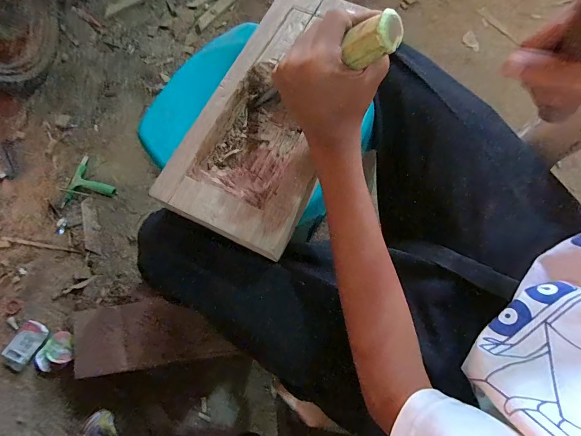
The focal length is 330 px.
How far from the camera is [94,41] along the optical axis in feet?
3.484

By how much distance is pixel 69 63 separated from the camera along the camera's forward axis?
1033 mm

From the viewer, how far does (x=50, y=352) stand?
2.360ft

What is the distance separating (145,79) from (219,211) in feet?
2.829

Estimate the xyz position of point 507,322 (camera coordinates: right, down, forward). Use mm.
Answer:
(184, 89, 278)

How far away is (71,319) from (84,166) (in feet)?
1.298

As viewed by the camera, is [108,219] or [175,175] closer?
[175,175]

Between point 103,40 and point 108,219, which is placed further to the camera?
point 103,40

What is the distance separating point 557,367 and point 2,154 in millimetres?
1249

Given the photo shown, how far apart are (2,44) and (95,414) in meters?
1.033

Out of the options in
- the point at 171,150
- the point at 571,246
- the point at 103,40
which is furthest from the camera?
the point at 103,40

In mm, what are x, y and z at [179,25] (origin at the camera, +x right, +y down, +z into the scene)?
(-345, -598, 1024)

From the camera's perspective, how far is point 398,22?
0.216 metres

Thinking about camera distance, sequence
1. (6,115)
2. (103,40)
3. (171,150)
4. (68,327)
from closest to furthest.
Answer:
(171,150) < (68,327) < (6,115) < (103,40)

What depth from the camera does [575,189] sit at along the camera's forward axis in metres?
0.884

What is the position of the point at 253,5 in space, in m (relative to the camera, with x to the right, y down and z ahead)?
(-0.125, -0.730, 1.126)

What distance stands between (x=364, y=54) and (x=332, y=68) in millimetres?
24

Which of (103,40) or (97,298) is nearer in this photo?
(97,298)

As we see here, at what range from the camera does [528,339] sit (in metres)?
0.262

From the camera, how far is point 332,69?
0.234 meters

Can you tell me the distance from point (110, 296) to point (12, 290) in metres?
0.247

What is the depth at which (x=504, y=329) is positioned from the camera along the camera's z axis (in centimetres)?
27.6

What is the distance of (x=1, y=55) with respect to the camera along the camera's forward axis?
36.90 inches
